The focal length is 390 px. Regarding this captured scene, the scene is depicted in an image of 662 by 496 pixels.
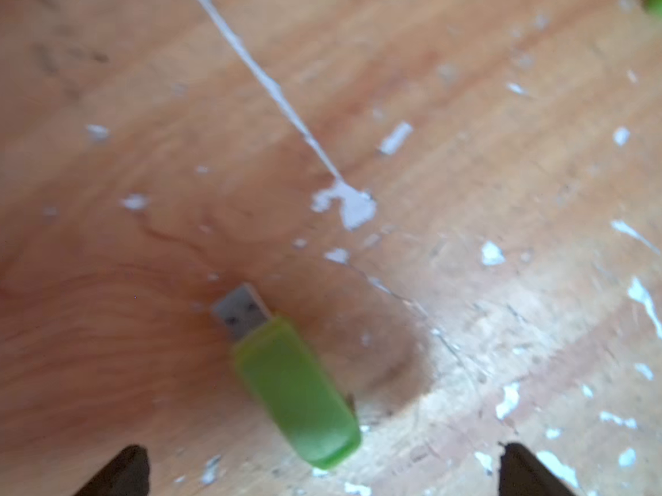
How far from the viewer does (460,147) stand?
0.11m

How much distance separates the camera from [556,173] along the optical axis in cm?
11.1

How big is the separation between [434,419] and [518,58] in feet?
0.33

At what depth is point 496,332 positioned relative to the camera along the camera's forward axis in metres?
0.12

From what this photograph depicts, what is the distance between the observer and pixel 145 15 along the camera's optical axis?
9.1cm

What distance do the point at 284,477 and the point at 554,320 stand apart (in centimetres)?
9.2

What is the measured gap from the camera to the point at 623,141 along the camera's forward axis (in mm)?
112

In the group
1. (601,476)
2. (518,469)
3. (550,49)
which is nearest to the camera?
(518,469)

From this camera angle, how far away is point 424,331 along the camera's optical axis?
11.4 cm

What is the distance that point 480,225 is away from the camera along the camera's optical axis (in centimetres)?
11.1

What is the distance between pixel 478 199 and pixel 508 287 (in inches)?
1.05

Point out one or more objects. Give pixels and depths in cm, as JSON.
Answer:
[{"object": "green usb drive", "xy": [291, 390], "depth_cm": 9.8}]

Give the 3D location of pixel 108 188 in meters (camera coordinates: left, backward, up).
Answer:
(0.056, -0.096, 0.014)

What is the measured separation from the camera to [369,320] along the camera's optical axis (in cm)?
11.1

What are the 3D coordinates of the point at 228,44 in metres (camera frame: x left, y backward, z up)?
(0.025, -0.094, 0.047)

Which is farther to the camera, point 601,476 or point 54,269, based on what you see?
point 601,476

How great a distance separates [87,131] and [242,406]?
7.8 cm
